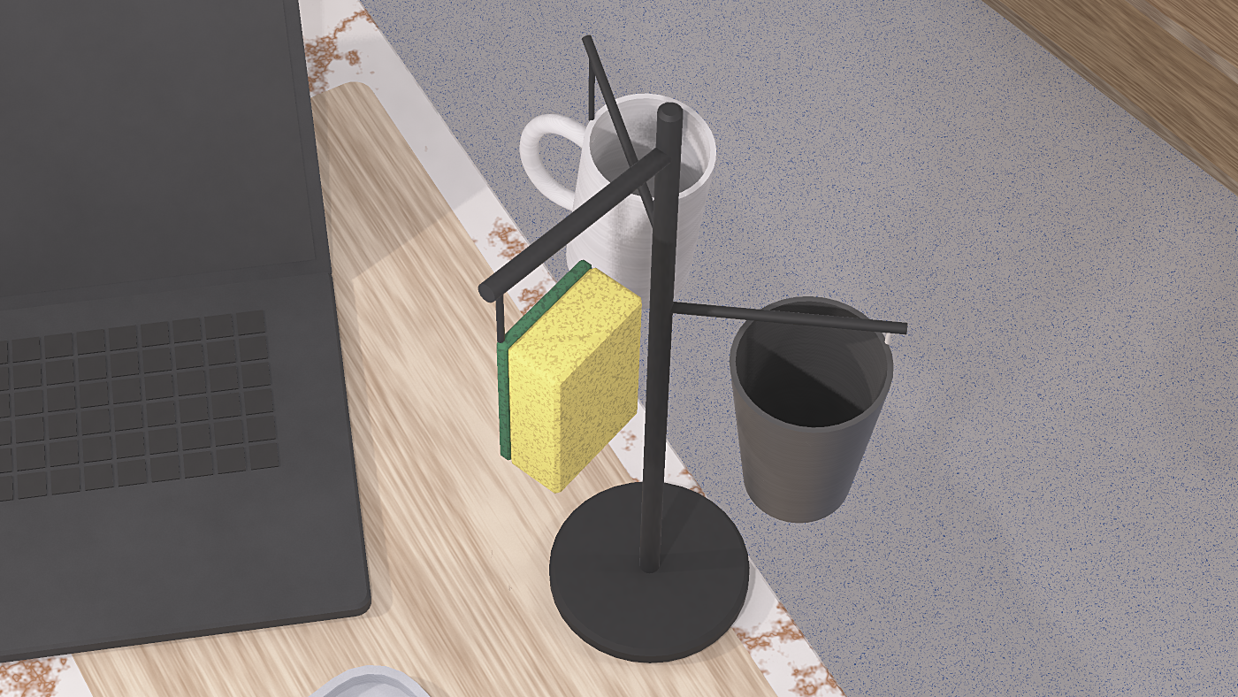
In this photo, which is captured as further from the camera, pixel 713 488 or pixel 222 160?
pixel 713 488

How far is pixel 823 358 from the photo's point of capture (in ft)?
4.468

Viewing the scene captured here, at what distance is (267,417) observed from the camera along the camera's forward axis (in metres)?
1.591

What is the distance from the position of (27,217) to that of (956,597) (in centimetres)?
101.5

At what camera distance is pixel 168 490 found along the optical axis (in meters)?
1.563

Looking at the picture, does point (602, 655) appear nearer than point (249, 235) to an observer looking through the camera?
Yes

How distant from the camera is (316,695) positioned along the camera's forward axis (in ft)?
4.885

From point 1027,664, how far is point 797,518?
3.213ft

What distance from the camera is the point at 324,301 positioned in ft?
5.376

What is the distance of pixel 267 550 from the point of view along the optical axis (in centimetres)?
154.1

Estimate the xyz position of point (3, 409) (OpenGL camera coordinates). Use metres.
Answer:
(-0.360, -0.035, -1.591)

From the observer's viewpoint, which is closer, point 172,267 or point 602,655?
point 602,655

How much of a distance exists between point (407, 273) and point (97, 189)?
19.4 cm

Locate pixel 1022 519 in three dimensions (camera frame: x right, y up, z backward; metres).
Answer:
(0.354, -0.150, -2.385)

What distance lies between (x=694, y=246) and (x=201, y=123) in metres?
0.352

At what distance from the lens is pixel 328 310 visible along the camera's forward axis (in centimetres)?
163.5

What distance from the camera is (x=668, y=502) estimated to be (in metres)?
1.560

